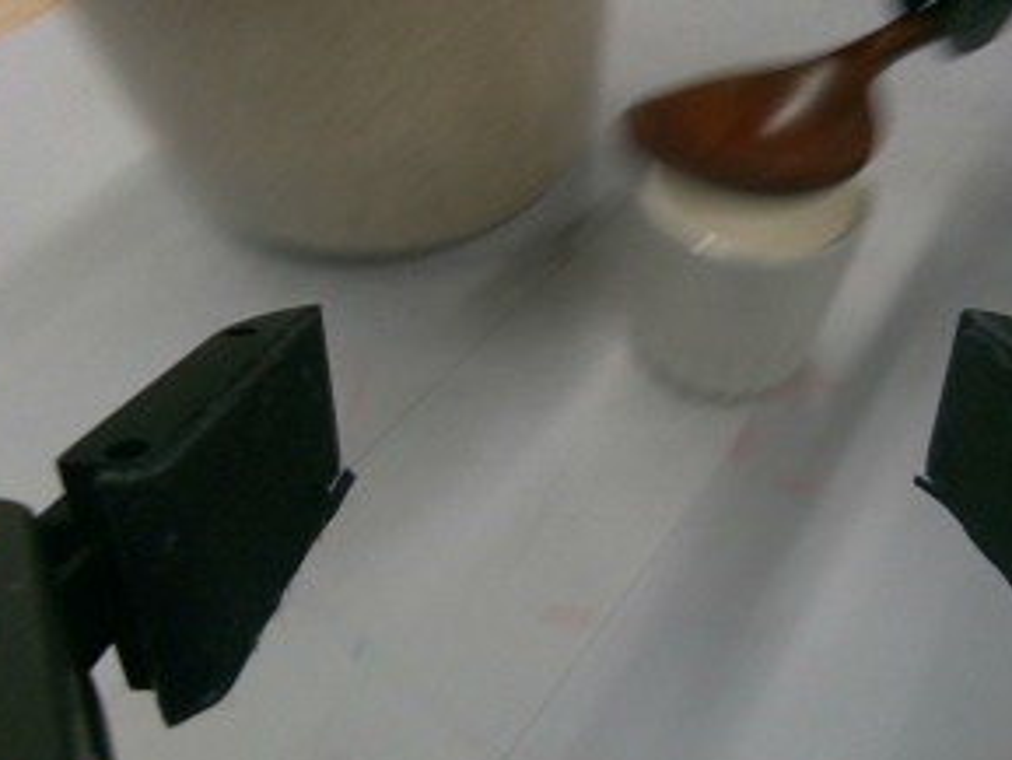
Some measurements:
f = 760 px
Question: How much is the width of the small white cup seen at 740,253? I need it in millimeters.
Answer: approx. 59 millimeters

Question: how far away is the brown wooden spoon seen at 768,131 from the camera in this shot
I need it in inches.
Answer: approx. 7.5 inches

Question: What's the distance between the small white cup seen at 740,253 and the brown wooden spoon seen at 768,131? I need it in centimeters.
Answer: approx. 3.1 centimeters

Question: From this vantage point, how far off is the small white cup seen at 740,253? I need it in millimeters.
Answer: approx. 195 millimeters

